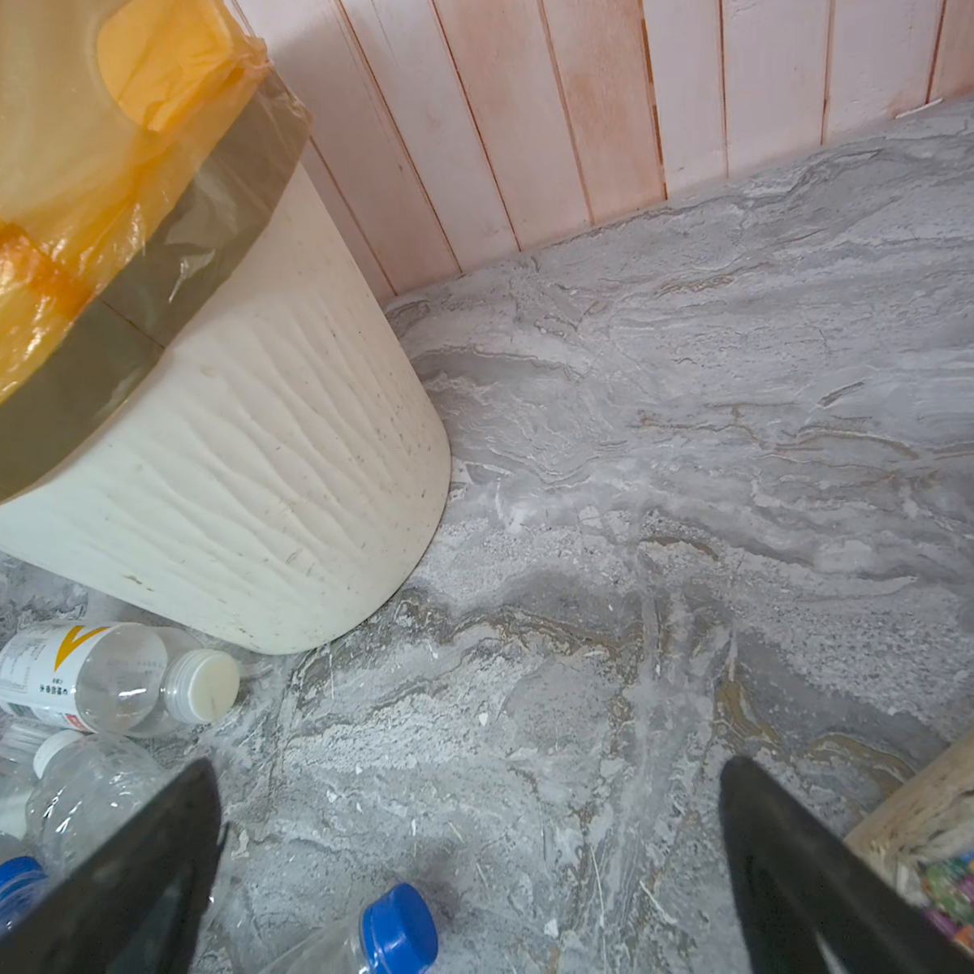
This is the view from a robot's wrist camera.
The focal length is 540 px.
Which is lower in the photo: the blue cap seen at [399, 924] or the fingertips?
The blue cap seen at [399, 924].

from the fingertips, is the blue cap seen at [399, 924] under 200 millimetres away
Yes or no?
Yes.

